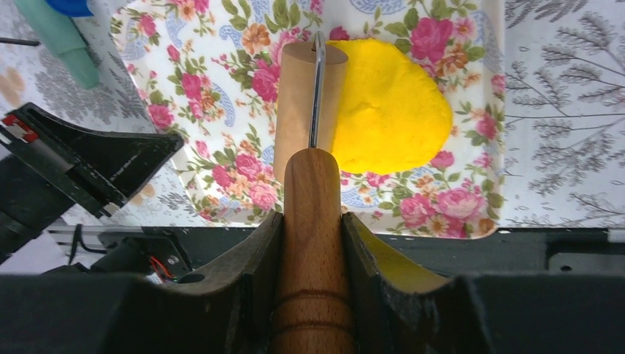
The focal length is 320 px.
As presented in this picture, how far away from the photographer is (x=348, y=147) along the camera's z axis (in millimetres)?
238

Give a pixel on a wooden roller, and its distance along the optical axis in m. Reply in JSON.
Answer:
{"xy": [298, 96], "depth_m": 0.191}

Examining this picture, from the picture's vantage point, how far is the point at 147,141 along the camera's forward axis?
0.966 ft

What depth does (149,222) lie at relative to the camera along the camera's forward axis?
446mm

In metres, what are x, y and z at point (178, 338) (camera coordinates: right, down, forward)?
(-0.021, 0.024, 0.047)

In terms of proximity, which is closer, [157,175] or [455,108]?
[455,108]

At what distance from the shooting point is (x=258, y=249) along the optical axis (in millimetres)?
99

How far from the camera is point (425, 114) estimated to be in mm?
200

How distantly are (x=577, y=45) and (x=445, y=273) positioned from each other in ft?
0.611

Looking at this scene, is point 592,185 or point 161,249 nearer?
point 592,185

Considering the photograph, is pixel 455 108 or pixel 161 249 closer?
pixel 455 108

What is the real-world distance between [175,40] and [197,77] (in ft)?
0.110

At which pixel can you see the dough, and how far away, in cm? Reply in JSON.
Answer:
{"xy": [390, 107], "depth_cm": 20.9}

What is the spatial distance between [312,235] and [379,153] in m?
0.127

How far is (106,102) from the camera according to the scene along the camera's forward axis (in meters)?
0.354

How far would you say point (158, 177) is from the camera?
38.1cm

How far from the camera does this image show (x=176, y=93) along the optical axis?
296 millimetres

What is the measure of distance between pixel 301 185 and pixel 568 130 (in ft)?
0.537

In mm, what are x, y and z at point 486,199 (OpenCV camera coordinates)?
(120, 13, 222)
